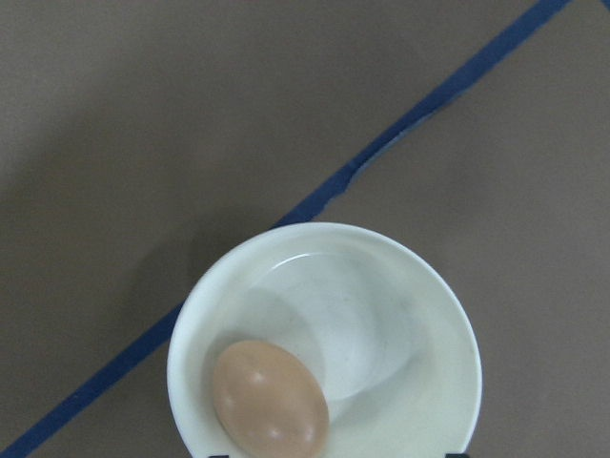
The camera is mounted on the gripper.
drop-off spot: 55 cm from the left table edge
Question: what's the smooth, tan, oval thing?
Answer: it looks like an egg.

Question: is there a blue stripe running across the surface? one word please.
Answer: yes

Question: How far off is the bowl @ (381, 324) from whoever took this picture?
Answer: 20.8 centimetres

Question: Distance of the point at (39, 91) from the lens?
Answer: 20.7 centimetres

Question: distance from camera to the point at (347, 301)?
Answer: 20.9 centimetres

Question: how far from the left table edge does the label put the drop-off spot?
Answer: the label puts it 55 cm from the left table edge.

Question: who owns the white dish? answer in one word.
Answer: unknown

